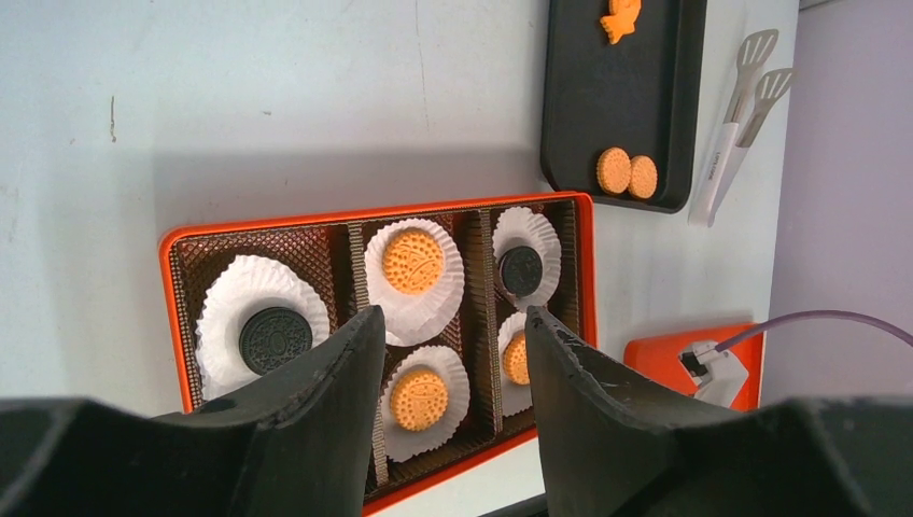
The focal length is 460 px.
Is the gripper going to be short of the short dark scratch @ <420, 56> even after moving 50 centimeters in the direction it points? no
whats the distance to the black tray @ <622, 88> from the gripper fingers 43.9 centimeters
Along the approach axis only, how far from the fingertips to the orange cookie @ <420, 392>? 7.1 centimeters
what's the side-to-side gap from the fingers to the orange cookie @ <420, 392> left: 2.9 centimeters
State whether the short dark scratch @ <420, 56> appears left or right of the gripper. left
